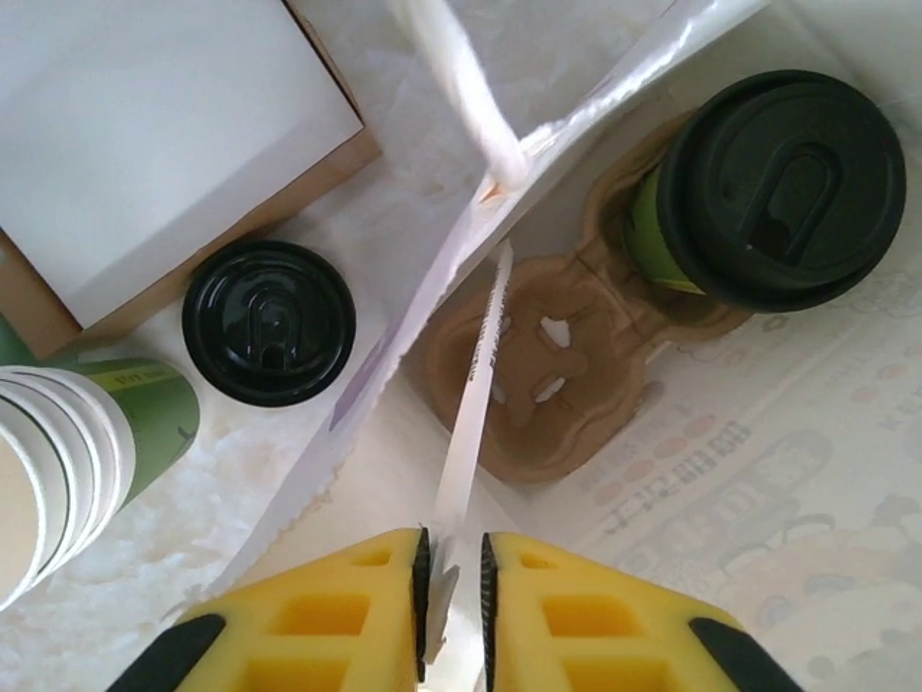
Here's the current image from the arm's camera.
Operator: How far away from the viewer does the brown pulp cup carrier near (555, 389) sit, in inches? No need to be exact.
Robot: 13 in or so.
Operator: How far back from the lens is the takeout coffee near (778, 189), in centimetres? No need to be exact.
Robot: 20 cm or so.
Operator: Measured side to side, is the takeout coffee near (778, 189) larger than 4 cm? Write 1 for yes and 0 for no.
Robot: 1
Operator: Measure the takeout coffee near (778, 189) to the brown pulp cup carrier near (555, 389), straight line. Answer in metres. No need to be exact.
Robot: Around 0.17 m.
